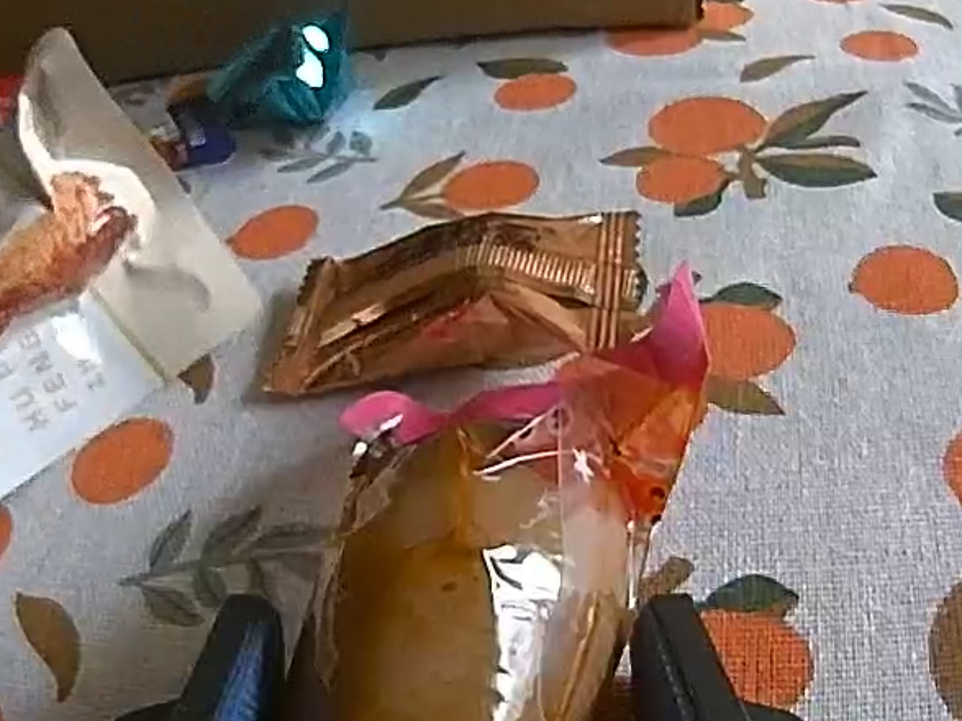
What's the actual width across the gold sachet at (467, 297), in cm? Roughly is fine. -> 3 cm
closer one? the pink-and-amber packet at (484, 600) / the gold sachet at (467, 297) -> the pink-and-amber packet
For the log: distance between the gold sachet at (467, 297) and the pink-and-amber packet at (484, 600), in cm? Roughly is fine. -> 8 cm
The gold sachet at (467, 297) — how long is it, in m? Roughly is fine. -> 0.07 m
